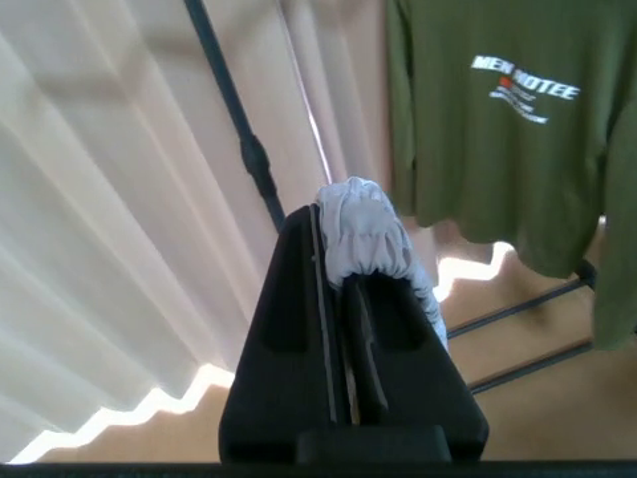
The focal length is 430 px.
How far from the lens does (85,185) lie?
73.3 cm

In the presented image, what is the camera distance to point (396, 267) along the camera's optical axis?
0.087 meters

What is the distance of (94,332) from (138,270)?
22.0 centimetres

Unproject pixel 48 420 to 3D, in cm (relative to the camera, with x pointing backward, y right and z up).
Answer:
(-113.1, -73.5, -49.4)

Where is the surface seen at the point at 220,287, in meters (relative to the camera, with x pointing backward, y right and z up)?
(-1.045, -0.237, -0.118)

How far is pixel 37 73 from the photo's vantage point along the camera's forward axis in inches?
23.00

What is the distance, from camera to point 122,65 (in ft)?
2.186

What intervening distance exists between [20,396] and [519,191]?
3.959 ft

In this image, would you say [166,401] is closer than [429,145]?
No

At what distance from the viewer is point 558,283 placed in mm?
1206

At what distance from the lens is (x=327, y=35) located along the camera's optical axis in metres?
0.726

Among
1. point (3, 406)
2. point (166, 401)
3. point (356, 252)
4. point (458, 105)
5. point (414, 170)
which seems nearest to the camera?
point (356, 252)

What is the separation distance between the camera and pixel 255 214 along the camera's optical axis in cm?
91.6

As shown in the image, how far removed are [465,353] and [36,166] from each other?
3.429ft

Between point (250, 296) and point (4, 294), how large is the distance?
20.62 inches

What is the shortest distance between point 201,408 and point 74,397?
13.18 inches

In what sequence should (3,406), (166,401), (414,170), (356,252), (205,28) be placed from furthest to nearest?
1. (166,401)
2. (3,406)
3. (414,170)
4. (205,28)
5. (356,252)

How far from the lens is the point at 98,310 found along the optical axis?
37.41 inches

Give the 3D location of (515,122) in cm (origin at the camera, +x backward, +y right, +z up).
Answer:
(-63.4, 28.1, 16.6)

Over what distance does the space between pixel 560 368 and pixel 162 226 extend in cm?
97.0

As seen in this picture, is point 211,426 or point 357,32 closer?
point 357,32

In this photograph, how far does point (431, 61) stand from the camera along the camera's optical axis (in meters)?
0.659

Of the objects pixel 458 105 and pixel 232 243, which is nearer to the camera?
pixel 458 105
